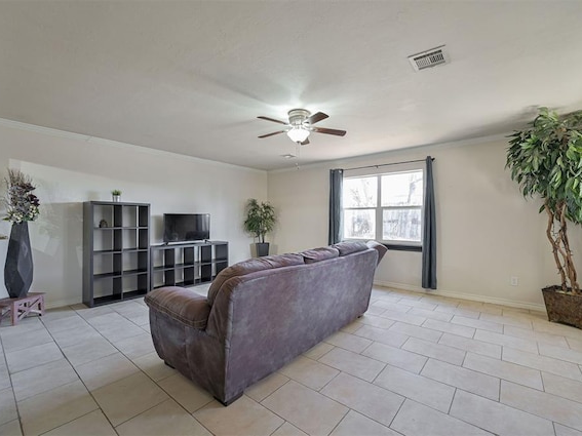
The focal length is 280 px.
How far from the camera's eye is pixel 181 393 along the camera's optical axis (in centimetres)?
210

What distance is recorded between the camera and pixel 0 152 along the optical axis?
3631mm

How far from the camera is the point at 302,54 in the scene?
2.12 meters

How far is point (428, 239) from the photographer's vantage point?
4.52m

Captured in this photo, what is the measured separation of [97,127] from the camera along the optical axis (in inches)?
151

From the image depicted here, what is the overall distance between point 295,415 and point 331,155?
14.2 ft

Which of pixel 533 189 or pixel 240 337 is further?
pixel 533 189

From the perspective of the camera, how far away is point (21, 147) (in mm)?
3758

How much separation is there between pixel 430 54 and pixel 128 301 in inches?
189

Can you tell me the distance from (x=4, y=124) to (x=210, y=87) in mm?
2978

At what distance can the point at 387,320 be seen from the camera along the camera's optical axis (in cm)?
347

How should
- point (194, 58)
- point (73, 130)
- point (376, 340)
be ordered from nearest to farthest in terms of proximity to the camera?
point (194, 58), point (376, 340), point (73, 130)

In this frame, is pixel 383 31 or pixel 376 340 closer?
pixel 383 31

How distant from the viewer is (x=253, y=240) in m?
6.80

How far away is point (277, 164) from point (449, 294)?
4112 millimetres

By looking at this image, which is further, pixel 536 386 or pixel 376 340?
pixel 376 340

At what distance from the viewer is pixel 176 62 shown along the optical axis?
89.1 inches

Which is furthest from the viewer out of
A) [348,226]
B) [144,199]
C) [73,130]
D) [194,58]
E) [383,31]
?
[348,226]

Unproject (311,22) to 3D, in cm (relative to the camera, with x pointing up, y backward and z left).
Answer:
(124, -178, -13)

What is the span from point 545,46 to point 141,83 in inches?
128

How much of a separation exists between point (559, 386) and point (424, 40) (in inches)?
109

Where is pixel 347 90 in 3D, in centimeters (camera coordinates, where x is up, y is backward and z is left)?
(121, -268, -54)

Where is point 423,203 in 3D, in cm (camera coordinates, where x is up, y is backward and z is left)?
(24, -467, -222)
